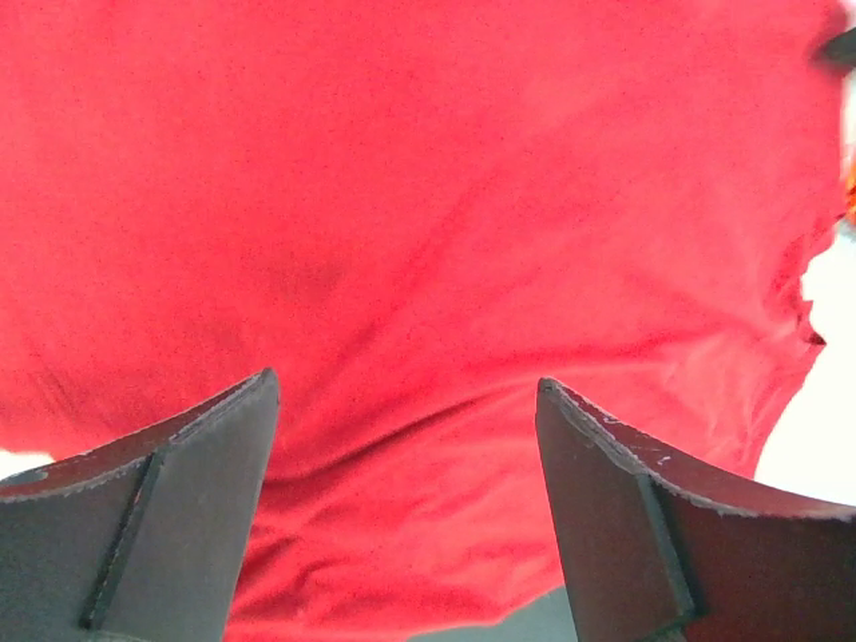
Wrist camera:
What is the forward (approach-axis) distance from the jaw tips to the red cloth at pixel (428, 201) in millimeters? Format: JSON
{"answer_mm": 143}
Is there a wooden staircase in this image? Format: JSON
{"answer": false}
